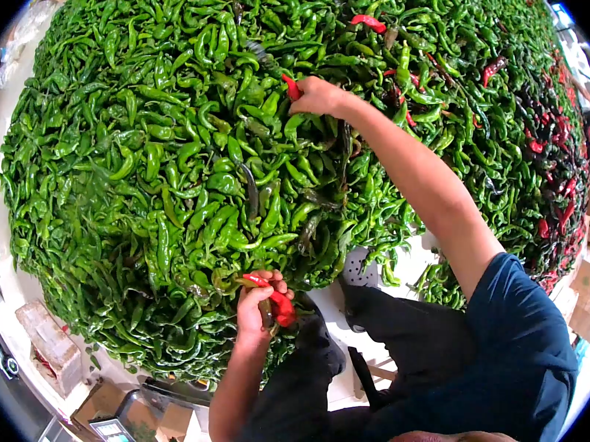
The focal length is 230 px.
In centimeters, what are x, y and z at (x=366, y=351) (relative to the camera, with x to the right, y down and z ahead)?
(24.3, 44.0, 64.2)

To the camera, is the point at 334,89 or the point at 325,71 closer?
the point at 334,89

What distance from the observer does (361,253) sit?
0.562m

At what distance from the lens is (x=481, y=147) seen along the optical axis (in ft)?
1.336

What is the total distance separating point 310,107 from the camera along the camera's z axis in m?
0.351

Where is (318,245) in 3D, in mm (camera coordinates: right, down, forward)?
(53, 56, 516)

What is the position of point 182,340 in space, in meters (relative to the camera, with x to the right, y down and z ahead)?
(-0.233, 0.248, 0.380)

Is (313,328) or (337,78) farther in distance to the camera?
(313,328)

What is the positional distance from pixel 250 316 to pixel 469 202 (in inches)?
14.87

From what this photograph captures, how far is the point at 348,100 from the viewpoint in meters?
0.313

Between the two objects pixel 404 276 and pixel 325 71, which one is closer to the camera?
pixel 325 71

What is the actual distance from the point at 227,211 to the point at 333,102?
0.275 metres

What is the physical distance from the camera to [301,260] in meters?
0.543

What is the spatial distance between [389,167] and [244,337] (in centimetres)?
36.5

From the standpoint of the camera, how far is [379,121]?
0.299 metres

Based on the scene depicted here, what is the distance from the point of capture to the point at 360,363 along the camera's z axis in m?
0.448

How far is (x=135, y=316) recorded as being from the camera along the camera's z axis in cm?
32.8

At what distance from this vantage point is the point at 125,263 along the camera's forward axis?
0.348m

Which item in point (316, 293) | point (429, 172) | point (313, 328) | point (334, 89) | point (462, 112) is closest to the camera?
point (429, 172)

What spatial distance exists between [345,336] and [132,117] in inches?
32.77

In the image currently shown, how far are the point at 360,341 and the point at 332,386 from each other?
211mm

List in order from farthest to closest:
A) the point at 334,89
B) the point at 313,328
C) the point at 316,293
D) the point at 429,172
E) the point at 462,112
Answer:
the point at 316,293 > the point at 313,328 > the point at 462,112 > the point at 334,89 > the point at 429,172

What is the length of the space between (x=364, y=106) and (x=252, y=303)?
0.359m
